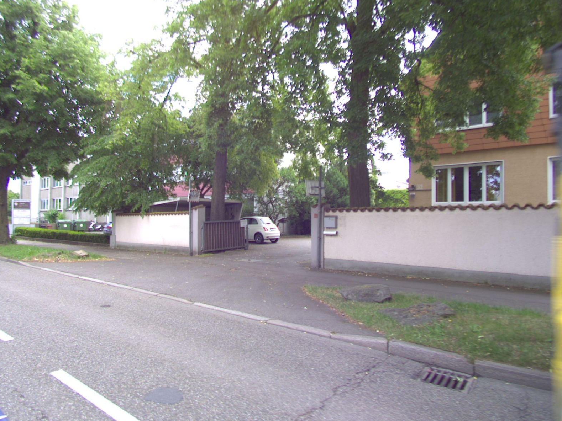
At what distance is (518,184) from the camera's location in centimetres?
1587

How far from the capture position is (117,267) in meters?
11.1

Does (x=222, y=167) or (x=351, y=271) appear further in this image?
(x=222, y=167)

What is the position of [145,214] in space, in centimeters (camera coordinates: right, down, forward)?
(-630, 19, 1597)

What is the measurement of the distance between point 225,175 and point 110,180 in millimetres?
5356

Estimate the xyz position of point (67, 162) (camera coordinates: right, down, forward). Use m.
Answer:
(-13.09, -2.87, 20.73)

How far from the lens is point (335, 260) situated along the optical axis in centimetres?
1045

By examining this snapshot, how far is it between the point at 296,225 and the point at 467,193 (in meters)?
15.1

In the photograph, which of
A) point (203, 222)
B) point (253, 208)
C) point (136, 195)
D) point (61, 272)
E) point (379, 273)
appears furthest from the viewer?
point (253, 208)

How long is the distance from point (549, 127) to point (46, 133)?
2316 centimetres

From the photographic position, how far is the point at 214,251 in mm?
14536

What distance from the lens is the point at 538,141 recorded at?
15.5 metres

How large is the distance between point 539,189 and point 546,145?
68.7 inches

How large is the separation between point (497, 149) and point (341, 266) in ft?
34.7

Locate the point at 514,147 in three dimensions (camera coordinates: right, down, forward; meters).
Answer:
(9.86, -2.61, 15.96)

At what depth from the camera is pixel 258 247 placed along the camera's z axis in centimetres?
1724

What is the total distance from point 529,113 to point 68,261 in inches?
614

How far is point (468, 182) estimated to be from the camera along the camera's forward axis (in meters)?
20.4

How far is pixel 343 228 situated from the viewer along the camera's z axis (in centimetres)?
1036

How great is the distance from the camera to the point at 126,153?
1796cm

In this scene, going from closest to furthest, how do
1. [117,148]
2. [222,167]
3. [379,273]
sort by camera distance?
[379,273] → [222,167] → [117,148]

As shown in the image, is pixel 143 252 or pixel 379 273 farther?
pixel 143 252

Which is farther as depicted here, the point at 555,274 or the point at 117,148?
the point at 117,148
